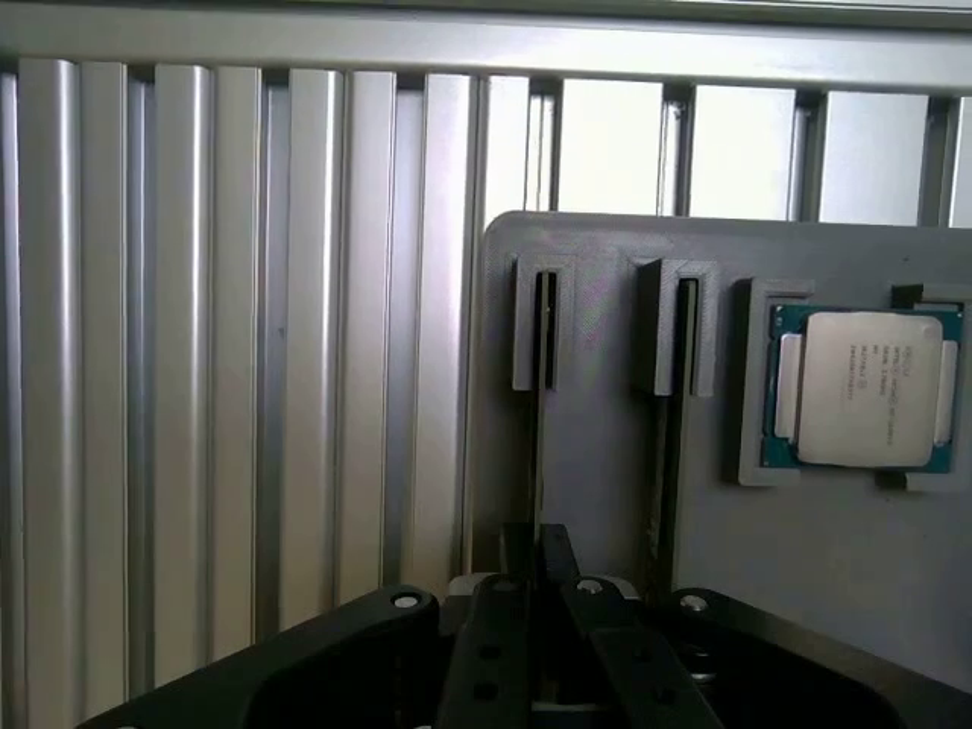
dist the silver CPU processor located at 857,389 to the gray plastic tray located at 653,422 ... 5.4 centimetres
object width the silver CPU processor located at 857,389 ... 4.9 centimetres
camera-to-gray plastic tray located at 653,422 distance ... 17.4 centimetres
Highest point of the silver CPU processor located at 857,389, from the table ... 2.2 centimetres
